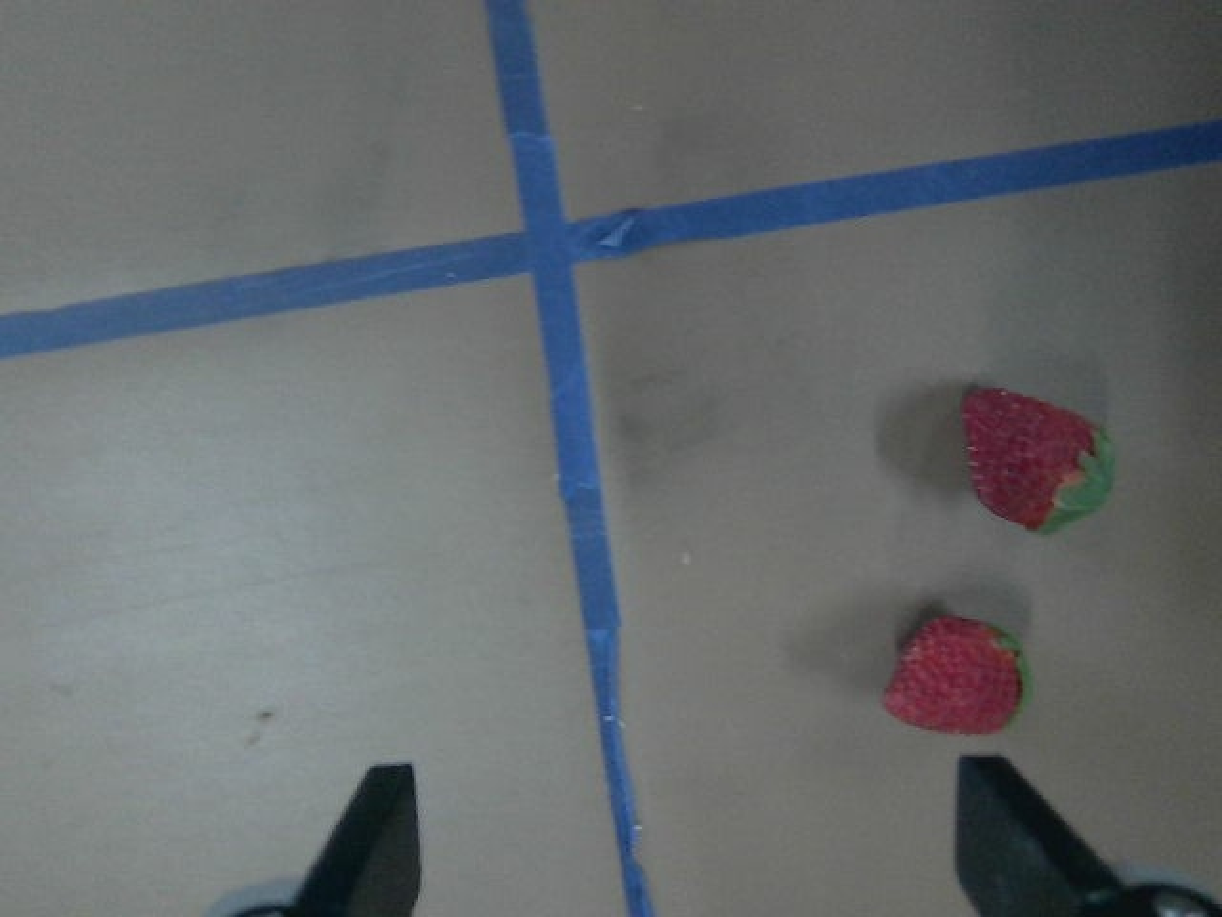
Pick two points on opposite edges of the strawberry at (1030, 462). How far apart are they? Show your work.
Real size ≈ 3.0 cm
Edges: (1011, 521), (1050, 405)
Size in the image = sqrt((1050 - 1011)^2 + (521 - 405)^2) = 122 px
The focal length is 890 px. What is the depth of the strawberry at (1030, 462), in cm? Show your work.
Distance = focal length * real size / size in the image = 890 * 3.0 / 122 = 21.9 cm
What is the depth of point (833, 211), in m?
0.22
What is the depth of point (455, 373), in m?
0.22
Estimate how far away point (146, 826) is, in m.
0.24
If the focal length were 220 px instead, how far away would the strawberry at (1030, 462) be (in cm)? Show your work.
Distance = focal length * real size / size in the image = 220 * 3.0 / 122 = 5.4 cm
